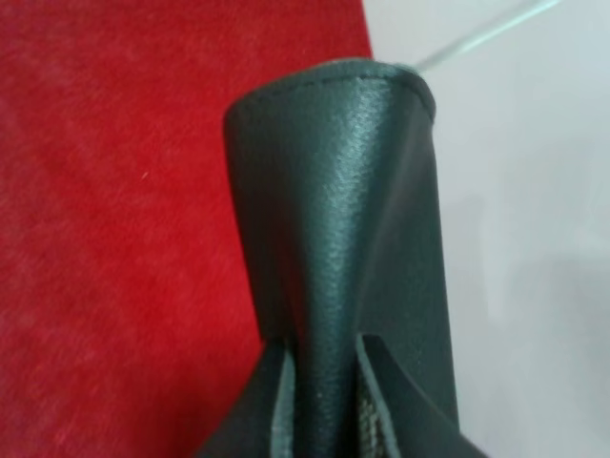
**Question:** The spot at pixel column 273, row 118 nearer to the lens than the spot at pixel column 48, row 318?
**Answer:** Yes

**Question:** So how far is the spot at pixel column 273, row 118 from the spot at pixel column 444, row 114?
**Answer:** Roughly 24.7 cm

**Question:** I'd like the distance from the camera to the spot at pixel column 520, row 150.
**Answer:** Roughly 31.0 cm

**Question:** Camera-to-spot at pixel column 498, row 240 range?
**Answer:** Roughly 31.2 cm

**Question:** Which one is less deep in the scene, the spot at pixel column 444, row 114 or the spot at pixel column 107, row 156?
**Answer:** The spot at pixel column 107, row 156

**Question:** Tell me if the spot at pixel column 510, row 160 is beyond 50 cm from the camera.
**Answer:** No

